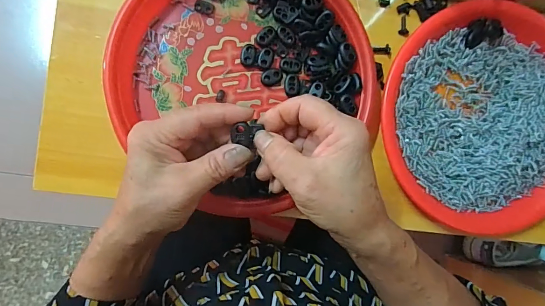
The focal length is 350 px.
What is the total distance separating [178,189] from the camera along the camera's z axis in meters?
0.232

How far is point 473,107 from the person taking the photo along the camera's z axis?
1.223 ft

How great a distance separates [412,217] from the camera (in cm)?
36.6

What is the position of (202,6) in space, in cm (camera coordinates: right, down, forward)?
(-6.6, -13.7, 33.7)

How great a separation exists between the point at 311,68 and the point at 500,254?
0.808 metres

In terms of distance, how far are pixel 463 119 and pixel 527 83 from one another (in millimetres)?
75

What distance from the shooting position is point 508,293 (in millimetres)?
721

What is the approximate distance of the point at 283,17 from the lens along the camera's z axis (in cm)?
34.2

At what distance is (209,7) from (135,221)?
212mm

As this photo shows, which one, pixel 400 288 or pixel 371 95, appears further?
pixel 371 95

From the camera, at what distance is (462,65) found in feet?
1.210

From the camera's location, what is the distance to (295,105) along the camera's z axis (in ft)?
0.798

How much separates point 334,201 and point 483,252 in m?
0.785

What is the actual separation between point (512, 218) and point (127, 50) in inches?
16.19

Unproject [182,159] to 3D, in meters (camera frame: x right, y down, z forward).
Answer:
(-0.064, 0.005, 0.250)

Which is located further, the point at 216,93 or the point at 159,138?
the point at 216,93

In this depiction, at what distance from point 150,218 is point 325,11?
9.51 inches

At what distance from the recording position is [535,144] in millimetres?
357

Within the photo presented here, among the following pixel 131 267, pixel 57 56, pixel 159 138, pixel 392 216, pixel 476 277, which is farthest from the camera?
pixel 476 277

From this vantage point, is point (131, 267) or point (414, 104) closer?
point (131, 267)

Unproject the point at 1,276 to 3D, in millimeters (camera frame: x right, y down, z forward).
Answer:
(-609, 279, 793)

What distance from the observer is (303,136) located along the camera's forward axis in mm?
269

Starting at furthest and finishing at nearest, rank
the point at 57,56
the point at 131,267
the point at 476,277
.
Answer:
the point at 476,277, the point at 57,56, the point at 131,267
